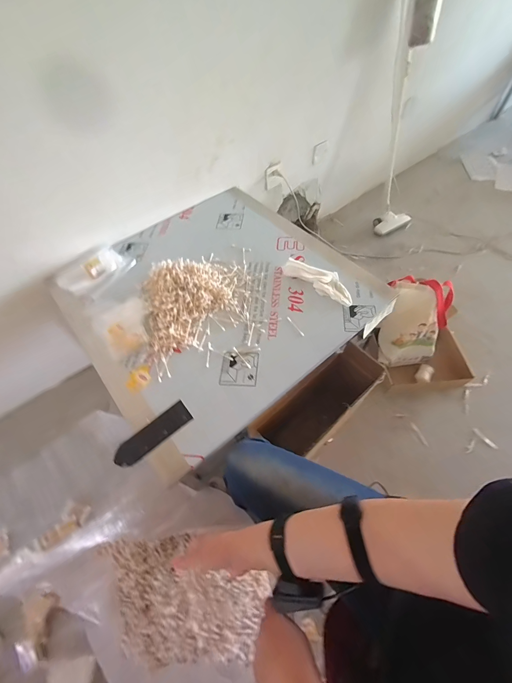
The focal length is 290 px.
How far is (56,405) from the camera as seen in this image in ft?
3.707

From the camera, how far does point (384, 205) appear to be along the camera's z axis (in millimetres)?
1584

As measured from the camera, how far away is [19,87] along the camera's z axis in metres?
0.818

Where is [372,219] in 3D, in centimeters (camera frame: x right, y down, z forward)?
(67.1, -69.9, 164.5)

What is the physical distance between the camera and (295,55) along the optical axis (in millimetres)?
941

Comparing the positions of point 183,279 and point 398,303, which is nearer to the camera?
point 183,279

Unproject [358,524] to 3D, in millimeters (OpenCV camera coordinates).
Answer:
(126, 224, 350)

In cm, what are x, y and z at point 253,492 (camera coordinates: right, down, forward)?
(-0.5, 28.4, 53.7)

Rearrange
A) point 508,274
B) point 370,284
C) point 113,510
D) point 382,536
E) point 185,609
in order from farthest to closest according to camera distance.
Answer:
point 508,274
point 370,284
point 185,609
point 113,510
point 382,536

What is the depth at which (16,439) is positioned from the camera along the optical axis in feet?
3.501

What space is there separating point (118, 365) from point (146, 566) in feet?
1.717

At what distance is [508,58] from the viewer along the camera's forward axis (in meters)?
1.715

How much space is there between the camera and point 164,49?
2.787ft

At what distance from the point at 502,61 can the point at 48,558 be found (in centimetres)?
297.8

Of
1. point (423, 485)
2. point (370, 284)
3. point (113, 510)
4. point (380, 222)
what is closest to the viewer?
point (113, 510)

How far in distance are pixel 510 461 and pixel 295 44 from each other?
5.007 ft

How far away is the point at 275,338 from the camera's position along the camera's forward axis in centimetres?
75.5

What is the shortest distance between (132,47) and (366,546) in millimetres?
1290

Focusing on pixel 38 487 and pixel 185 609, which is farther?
pixel 38 487

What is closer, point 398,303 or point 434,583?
point 434,583

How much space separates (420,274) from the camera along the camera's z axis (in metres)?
1.502

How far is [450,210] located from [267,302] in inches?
60.95

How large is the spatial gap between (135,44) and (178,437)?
1100mm
